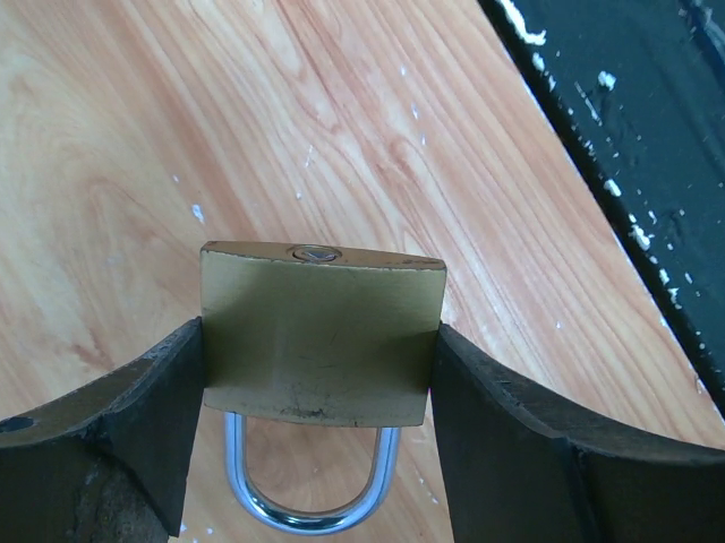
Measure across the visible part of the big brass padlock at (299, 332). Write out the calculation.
True size ≈ 6.4 cm
Opposite edges: (203, 324), (434, 345)
Size in the image = sqrt((434 - 203)^2 + (345 - 324)^2) = 232 px
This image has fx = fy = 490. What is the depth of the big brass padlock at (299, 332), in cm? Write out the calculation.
Distance from the camera = focal length * true size / size in the image = 490 * 6.4 / 232 = 13.5 cm
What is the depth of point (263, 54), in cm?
19.1
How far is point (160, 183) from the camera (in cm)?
19.3
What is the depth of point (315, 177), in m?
0.193
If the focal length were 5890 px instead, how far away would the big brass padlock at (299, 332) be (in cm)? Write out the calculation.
Distance from the camera = focal length * true size / size in the image = 5890 * 6.4 / 232 = 162.5 cm
